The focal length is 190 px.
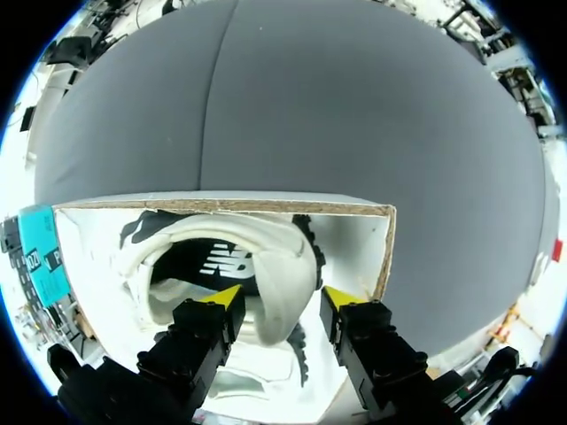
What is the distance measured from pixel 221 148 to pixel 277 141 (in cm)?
5.8

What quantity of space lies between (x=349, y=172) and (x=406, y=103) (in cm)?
12.4

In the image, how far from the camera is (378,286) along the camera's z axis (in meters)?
0.09

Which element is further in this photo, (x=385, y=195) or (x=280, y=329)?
(x=385, y=195)

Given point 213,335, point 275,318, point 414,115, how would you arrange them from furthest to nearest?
point 414,115 → point 275,318 → point 213,335

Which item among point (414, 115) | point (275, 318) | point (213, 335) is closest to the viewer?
point (213, 335)

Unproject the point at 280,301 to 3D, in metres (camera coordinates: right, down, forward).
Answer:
(-0.002, 0.045, 0.093)

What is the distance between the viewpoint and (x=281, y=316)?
0.09 metres

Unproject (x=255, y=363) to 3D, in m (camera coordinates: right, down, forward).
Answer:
(-0.027, 0.140, 0.138)

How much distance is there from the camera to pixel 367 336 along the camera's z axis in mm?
62

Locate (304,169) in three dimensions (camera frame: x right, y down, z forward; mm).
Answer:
(20, -47, 179)

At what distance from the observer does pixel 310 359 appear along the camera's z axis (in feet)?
0.70

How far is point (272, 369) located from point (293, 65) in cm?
31.6

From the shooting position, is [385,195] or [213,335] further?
[385,195]

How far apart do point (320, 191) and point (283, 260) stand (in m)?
0.10

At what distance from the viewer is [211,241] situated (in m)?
0.15

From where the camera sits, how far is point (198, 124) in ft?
0.57

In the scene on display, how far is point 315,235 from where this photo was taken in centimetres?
18.0

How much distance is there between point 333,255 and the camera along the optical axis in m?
0.18

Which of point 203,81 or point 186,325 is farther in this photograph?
point 203,81

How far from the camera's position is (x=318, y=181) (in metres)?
0.18

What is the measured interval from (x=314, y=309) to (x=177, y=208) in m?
0.18

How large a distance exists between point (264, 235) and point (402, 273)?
19.3 cm
